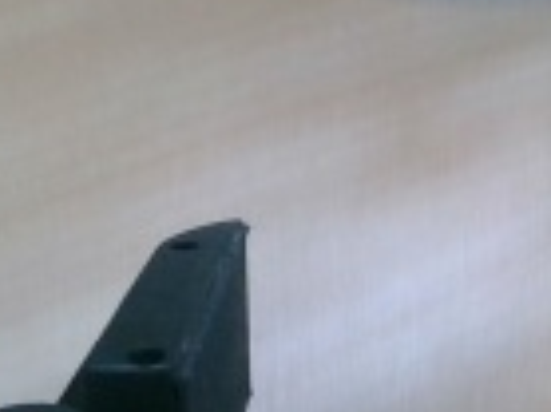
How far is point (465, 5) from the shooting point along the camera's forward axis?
0.701 feet

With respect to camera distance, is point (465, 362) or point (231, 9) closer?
point (465, 362)

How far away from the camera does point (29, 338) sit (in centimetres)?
14.6

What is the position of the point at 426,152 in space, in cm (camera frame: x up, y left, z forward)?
(1.1, -3.2, 18.0)

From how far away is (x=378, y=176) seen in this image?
0.573ft

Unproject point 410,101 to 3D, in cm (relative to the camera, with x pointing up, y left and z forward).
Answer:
(2.3, -3.0, 19.0)

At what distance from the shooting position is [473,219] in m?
0.17

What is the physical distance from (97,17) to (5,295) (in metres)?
0.07

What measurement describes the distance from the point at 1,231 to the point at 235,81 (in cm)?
6.0

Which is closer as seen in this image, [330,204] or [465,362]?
[465,362]

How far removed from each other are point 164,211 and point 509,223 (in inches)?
2.67

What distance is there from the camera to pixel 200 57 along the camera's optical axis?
19.3cm

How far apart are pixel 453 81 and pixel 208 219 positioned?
0.07m

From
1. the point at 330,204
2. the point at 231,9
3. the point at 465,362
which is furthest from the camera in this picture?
the point at 231,9

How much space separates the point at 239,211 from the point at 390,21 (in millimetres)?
70

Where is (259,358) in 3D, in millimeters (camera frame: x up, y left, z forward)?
(-26, 2, 146)

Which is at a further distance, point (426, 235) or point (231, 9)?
point (231, 9)

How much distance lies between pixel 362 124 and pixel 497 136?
0.03 m

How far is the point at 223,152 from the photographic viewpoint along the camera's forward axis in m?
0.17

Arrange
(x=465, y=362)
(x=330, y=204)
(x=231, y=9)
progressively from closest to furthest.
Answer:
(x=465, y=362) → (x=330, y=204) → (x=231, y=9)

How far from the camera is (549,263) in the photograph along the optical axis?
0.16 m

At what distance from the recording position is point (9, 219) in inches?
6.33

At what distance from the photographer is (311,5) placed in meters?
0.21
